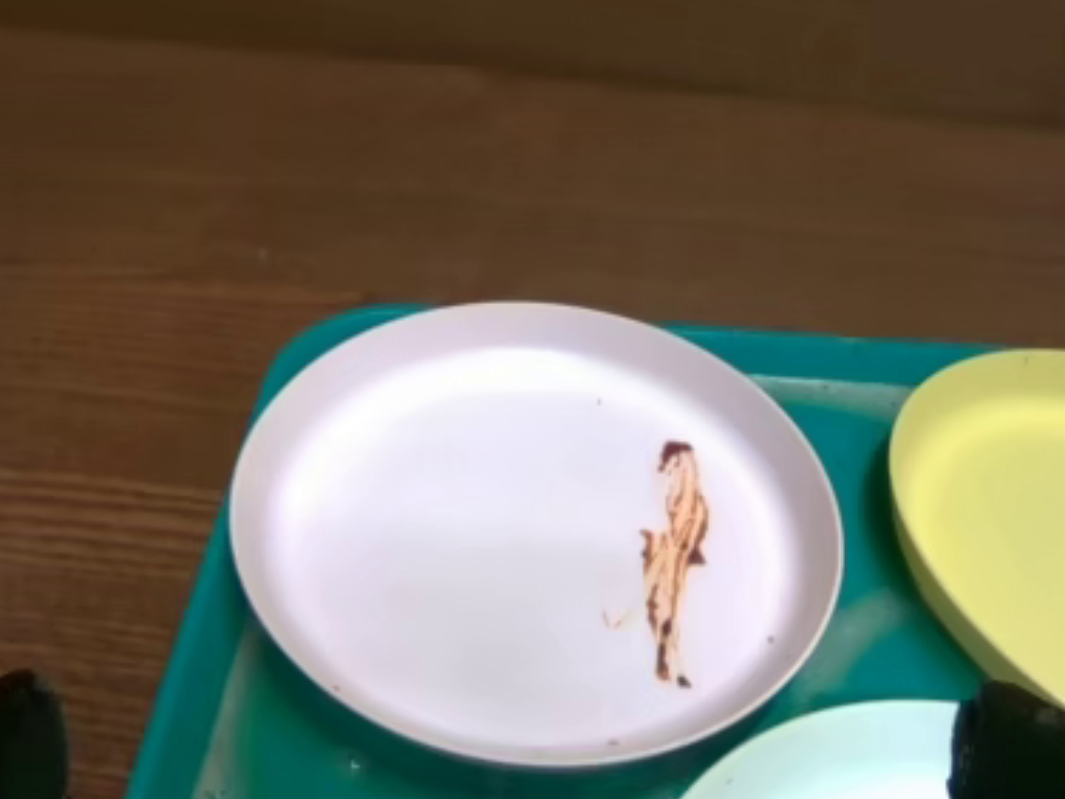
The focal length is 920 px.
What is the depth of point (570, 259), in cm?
42.4
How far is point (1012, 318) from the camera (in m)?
0.410
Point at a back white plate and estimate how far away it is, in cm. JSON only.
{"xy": [446, 488], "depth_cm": 30.4}
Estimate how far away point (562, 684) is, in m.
0.253
